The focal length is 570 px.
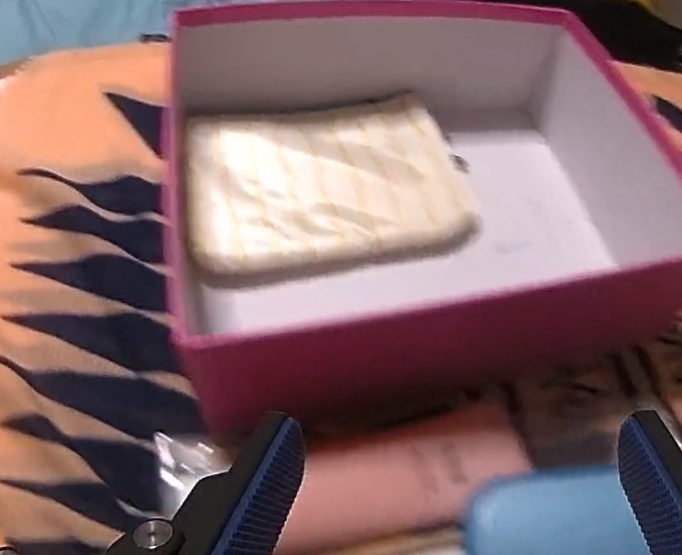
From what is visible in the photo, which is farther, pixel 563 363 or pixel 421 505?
pixel 563 363

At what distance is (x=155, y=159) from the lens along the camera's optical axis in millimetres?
396

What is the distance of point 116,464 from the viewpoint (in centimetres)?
26.9

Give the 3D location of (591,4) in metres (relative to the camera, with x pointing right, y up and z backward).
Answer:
(0.387, 0.451, -0.775)

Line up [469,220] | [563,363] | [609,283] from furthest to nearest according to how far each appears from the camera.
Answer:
[469,220] > [563,363] > [609,283]

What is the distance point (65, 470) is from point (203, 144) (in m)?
0.22

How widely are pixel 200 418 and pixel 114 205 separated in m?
0.17

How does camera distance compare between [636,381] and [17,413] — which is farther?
[636,381]

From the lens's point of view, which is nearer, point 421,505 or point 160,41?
point 421,505

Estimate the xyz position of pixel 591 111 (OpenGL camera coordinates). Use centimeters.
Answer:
(18.0, 12.4, -37.2)

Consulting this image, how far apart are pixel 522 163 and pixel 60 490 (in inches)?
15.32

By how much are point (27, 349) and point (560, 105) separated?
0.42 m

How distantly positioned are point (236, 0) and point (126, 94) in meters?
0.38

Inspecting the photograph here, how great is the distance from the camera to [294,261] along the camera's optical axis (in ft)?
1.10

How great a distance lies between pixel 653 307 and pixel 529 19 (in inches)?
9.34

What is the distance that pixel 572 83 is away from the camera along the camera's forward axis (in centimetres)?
38.9

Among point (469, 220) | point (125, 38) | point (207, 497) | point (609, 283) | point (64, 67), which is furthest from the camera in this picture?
point (125, 38)

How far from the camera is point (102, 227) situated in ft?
1.14

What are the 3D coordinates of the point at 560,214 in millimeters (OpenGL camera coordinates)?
(161, 47, -394)

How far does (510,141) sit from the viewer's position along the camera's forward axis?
1.425 ft

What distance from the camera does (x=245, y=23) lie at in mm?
343

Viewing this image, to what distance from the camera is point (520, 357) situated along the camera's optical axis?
288 millimetres

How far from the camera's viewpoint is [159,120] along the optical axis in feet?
1.39
